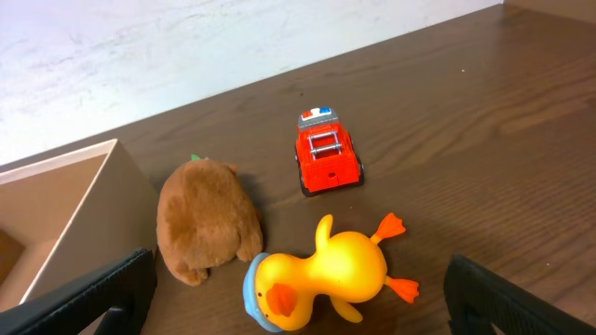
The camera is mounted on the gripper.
Suppose the picture is reflected across a vertical line. Would the yellow duck then sit to the left or right of the brown plush? left
To start with the rightmost of the two items in the image, which should the arm pick up, the yellow duck or the brown plush? the yellow duck
